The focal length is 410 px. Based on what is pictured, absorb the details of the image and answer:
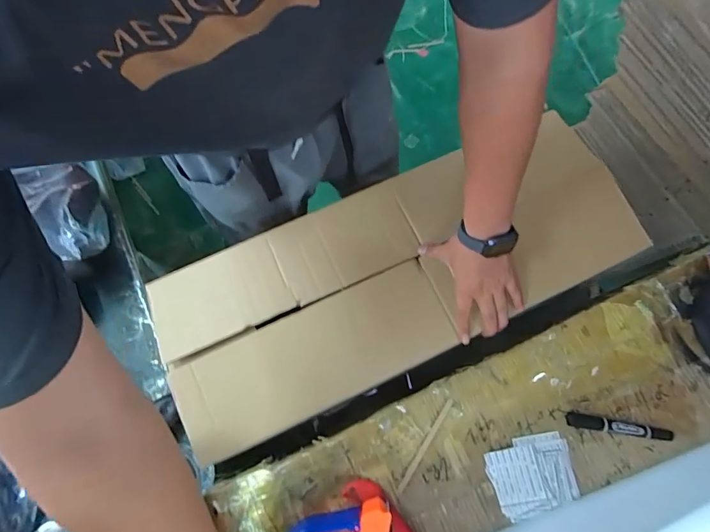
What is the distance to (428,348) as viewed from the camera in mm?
639

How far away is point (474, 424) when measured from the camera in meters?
0.601

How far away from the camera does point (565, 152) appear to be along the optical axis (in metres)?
0.719

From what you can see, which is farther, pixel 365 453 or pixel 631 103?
pixel 631 103

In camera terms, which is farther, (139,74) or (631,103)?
(631,103)

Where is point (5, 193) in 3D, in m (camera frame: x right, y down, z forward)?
(-0.202, -0.042, 0.236)

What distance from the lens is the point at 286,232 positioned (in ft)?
2.340

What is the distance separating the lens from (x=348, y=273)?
0.688 m

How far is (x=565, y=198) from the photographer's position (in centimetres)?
71.8

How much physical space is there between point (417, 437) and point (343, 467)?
115mm

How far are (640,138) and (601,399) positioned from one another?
2.184 feet

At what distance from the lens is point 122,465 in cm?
31.5

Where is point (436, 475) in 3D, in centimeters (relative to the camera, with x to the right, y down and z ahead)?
(11.7, 30.2, 58.8)

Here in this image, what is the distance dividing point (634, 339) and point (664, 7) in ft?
1.969

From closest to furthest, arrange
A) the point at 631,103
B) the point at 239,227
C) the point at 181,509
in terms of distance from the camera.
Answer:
the point at 181,509 < the point at 239,227 < the point at 631,103

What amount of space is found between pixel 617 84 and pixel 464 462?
892 millimetres

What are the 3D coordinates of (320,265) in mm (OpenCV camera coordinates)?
(-58, -1, 687)

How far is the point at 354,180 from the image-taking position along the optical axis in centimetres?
80.7

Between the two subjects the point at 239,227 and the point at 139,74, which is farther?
the point at 239,227

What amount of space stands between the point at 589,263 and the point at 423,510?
46.4 cm

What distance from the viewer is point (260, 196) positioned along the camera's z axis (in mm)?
701

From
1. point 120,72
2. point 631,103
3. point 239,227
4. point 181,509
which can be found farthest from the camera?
point 631,103

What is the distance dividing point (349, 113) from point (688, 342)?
0.630m
